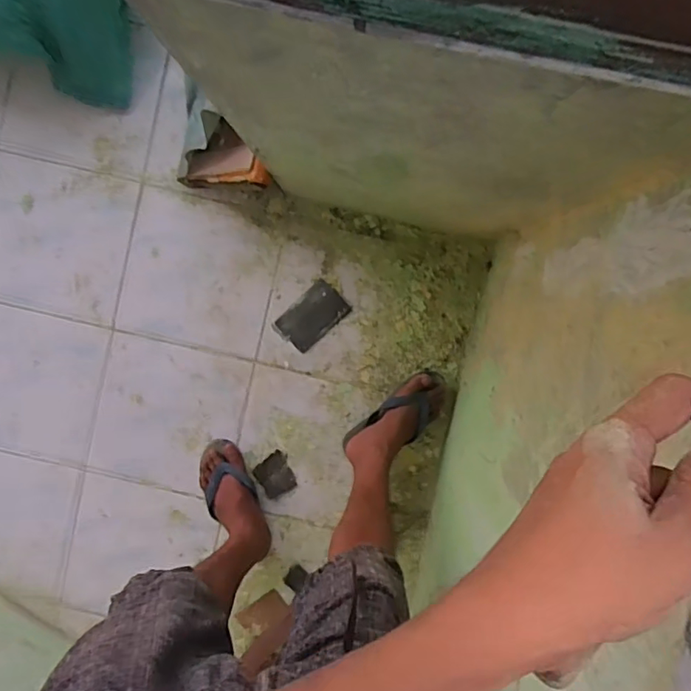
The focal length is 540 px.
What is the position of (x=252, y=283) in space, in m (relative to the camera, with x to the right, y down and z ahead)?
(-0.187, -0.125, 1.081)

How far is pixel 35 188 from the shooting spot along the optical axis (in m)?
1.040

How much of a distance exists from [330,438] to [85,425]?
49.9 centimetres

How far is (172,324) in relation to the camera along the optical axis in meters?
1.089

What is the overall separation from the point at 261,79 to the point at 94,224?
735 mm

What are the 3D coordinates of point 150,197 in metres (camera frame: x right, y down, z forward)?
(-0.380, -0.288, 1.053)

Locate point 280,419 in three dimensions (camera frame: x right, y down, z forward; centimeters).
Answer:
(-13.3, 15.1, 110.4)

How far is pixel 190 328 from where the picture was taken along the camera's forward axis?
3.586ft

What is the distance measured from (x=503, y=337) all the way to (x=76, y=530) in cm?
93.8

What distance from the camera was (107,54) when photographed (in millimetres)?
937

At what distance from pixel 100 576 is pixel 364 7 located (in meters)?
1.186

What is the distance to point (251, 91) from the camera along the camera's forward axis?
1.622 feet

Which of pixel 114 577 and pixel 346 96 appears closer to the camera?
pixel 346 96

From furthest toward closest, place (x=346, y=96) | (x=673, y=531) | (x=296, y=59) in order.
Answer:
(x=346, y=96) > (x=296, y=59) > (x=673, y=531)

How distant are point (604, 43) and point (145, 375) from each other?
3.391 feet

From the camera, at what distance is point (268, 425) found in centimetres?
110.0

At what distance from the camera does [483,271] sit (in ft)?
3.546

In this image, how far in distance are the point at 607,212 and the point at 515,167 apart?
0.114 meters

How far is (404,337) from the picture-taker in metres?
1.093

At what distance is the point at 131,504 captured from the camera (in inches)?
44.05

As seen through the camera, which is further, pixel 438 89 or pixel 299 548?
pixel 299 548

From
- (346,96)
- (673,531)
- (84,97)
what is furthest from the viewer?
(84,97)

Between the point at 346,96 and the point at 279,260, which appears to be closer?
the point at 346,96
